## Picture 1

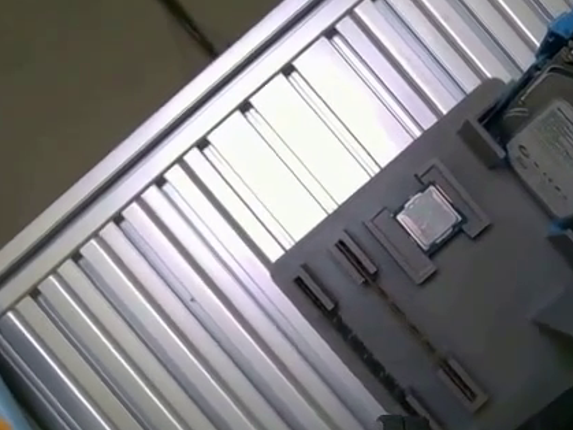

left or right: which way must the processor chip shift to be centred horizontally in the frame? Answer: left
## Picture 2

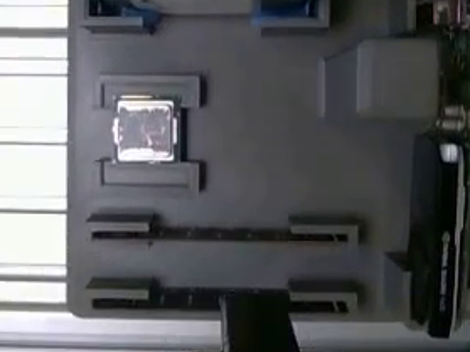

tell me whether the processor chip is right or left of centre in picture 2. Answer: left
